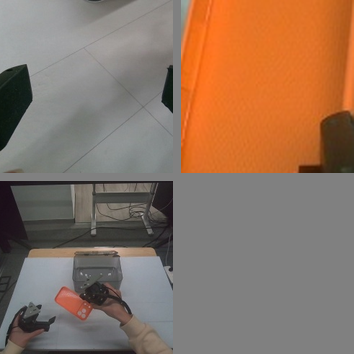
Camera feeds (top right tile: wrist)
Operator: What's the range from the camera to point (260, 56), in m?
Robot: 0.142 metres, roughly.
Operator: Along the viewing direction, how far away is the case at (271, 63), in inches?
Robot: Depth: 5.4 inches.
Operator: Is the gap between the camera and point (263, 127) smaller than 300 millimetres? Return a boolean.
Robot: True
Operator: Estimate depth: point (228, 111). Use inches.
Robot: It's 5.5 inches away.
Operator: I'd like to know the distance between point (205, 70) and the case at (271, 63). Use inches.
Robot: Just about 1.2 inches.
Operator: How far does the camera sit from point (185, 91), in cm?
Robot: Close to 15.2 centimetres.
